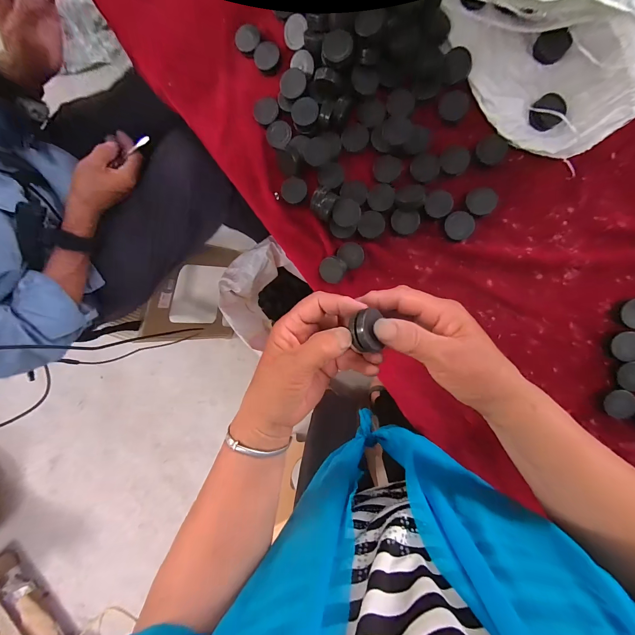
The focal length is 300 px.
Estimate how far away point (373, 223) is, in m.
0.364
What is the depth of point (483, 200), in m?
0.348
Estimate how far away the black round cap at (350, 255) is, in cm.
37.7
